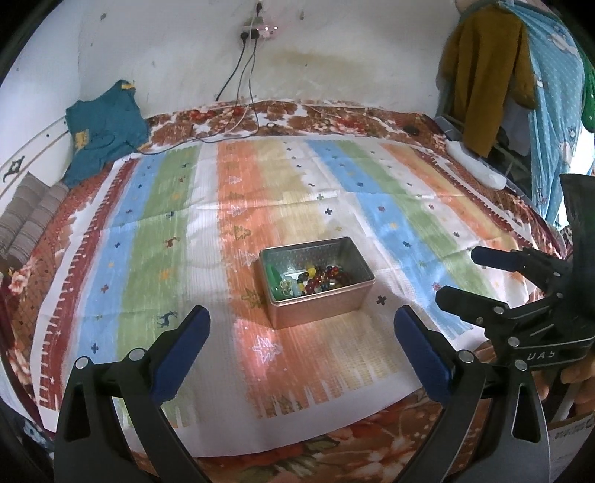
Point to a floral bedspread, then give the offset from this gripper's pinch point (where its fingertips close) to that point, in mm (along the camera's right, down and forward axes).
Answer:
[334,119], offset (157, -634, 832)

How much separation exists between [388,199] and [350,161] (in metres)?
0.219

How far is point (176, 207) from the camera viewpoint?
0.456 meters

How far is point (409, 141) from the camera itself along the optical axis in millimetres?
980

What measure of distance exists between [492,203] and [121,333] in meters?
1.173

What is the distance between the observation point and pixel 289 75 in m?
0.904

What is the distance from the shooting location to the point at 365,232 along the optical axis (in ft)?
1.509

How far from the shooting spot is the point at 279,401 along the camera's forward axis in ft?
0.716

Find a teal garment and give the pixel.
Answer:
(100,126)

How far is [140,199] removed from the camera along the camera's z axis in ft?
1.531

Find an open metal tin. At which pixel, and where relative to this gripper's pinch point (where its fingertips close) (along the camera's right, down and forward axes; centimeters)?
(319, 301), offset (2.2, 3.6, 14.8)

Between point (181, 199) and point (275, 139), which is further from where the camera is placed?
point (275, 139)

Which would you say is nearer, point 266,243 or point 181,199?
point 266,243

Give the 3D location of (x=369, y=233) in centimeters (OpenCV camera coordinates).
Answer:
(13.9, -2.4, 46.0)

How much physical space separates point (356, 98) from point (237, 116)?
666 mm

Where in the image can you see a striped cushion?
(26,215)

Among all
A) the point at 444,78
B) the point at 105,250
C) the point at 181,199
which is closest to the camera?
the point at 105,250

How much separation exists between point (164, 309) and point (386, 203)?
1.757ft

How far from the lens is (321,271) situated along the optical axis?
375mm

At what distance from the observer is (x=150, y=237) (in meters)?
0.383

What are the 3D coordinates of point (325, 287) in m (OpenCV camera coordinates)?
(0.036, 0.065, 0.349)

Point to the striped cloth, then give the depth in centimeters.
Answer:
(148, 237), 38.2 centimeters
